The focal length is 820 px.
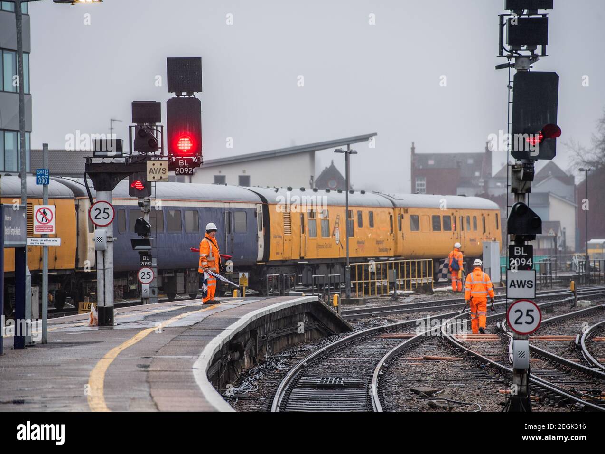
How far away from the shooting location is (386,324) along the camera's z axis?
2418 centimetres

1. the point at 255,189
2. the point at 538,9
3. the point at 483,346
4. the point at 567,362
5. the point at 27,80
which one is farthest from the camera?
the point at 27,80

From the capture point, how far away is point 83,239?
78.3ft

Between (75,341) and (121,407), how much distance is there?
557 centimetres

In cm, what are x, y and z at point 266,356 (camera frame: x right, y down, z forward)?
(-76, 276, 1753)

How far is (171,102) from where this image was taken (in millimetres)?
14997

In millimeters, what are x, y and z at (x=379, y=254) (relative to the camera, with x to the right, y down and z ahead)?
(3375, 1219, 36224)

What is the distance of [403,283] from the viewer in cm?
3757

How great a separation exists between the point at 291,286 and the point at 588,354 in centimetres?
1653

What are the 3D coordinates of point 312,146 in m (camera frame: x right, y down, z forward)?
(0.68, -5.48, 56.53)

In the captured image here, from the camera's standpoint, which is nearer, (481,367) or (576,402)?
(576,402)

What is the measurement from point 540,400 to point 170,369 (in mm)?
5624

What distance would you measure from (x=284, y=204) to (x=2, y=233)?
2043 centimetres

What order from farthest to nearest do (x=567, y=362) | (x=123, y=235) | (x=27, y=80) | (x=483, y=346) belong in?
(x=27, y=80) → (x=123, y=235) → (x=483, y=346) → (x=567, y=362)

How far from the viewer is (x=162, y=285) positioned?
27.3 m

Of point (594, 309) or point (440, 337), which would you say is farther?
point (594, 309)

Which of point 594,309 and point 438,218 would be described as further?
point 438,218

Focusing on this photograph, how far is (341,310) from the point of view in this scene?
28893 millimetres

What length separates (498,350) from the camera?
60.5ft

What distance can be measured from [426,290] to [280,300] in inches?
693

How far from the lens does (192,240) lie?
27.4m

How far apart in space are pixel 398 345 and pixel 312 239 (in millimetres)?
13377
